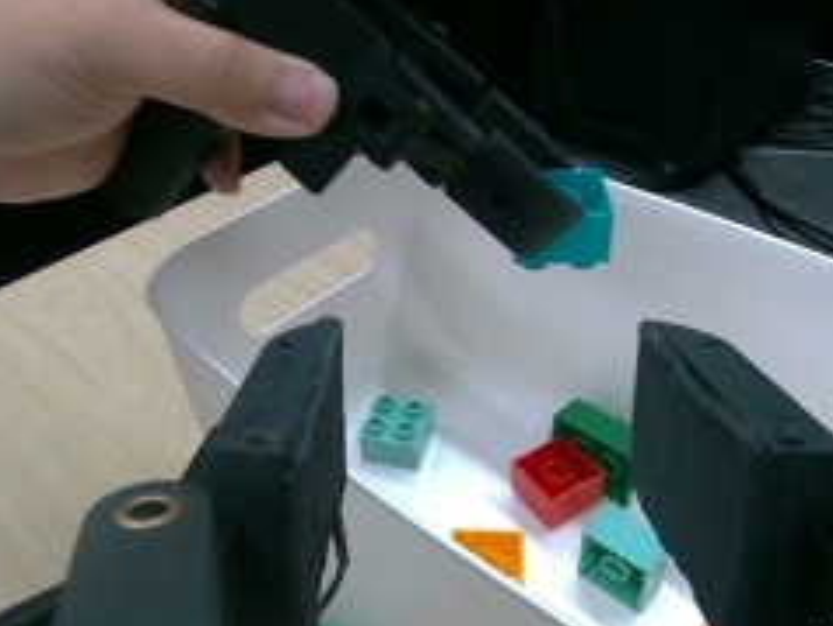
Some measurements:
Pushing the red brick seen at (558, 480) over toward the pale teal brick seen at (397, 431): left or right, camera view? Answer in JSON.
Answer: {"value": "left"}
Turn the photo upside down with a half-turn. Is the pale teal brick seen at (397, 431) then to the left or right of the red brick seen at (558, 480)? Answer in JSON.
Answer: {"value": "right"}
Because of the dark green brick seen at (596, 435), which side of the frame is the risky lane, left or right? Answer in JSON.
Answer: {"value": "right"}
